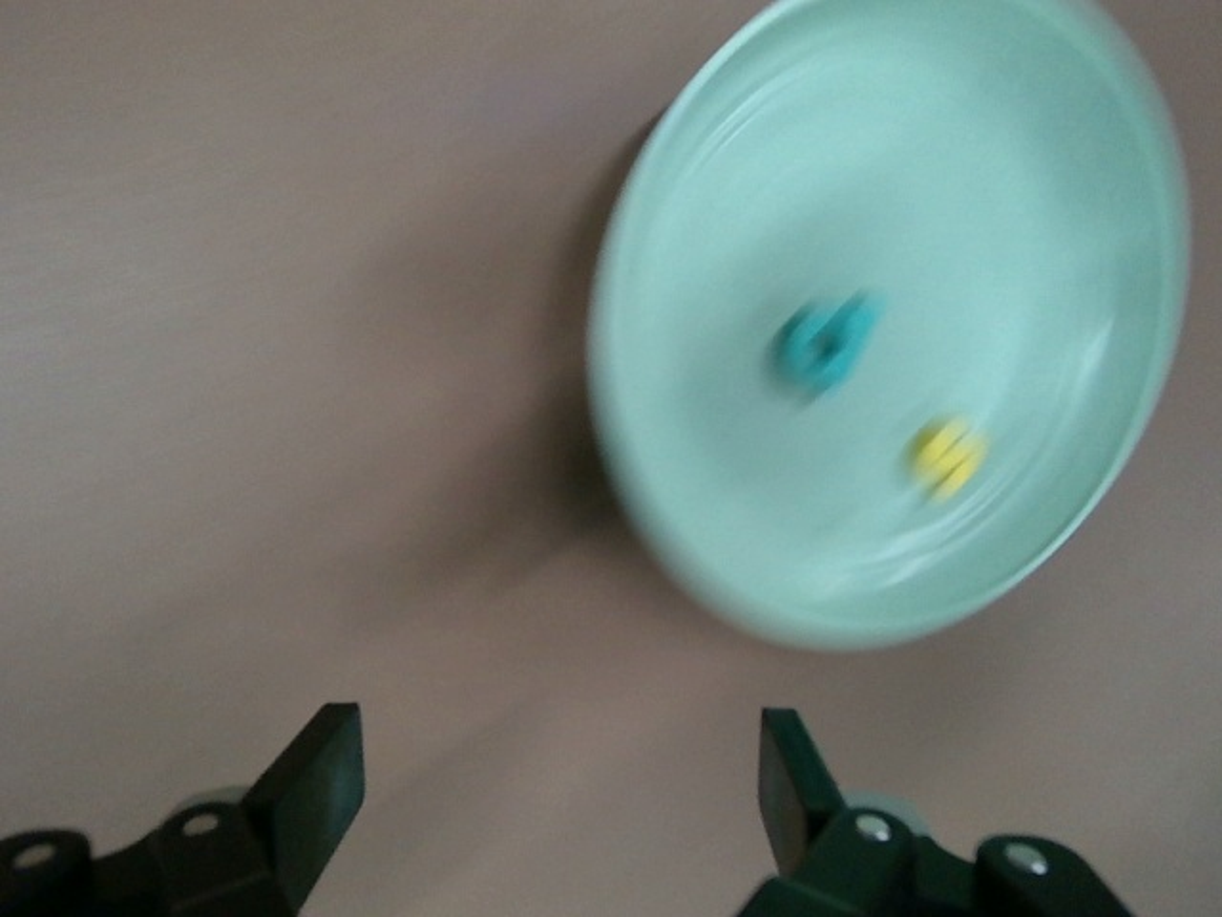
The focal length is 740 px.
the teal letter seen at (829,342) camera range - 0.23 metres.
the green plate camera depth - 0.23 metres.
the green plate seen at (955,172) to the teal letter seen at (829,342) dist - 0.07 metres.
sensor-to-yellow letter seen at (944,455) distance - 0.26 metres.
